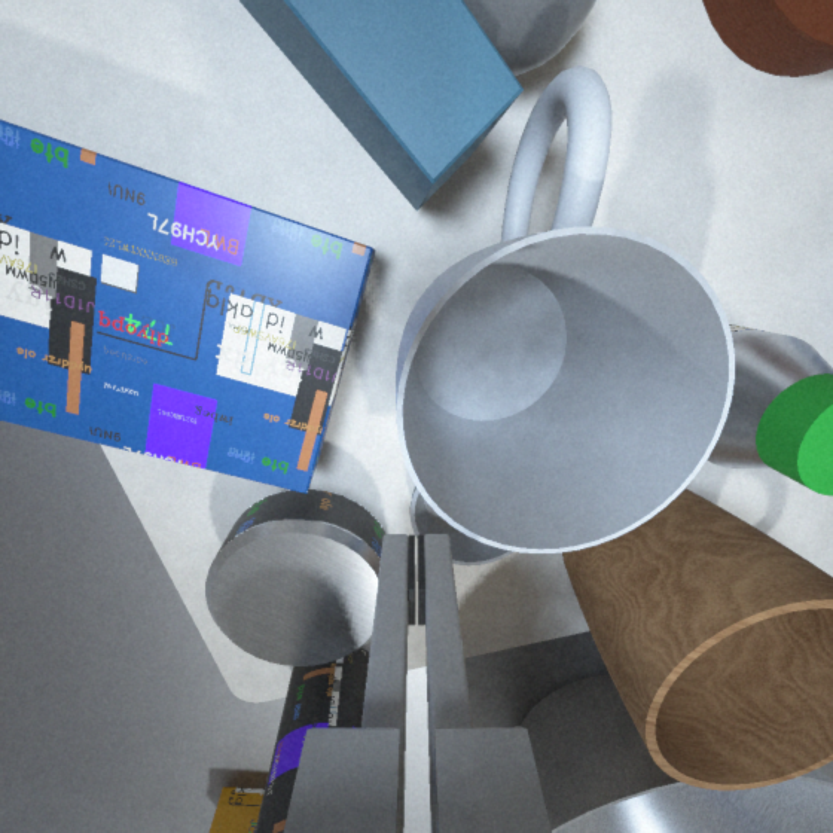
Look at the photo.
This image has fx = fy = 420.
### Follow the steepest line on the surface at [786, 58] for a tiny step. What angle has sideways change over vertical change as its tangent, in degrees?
0°

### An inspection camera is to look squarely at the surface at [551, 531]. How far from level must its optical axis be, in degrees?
0°

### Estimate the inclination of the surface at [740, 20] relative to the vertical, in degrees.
0°

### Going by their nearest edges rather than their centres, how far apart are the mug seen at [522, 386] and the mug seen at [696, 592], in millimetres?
52 mm

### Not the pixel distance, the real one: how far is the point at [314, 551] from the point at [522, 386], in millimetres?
119 mm

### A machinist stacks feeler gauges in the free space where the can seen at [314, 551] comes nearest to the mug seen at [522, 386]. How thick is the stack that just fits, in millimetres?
59 mm

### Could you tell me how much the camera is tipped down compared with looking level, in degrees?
69°

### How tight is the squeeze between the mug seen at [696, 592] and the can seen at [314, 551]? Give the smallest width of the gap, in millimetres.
90 mm

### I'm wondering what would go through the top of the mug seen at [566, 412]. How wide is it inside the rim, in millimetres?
83 mm

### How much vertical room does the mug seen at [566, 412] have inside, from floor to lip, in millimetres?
86 mm

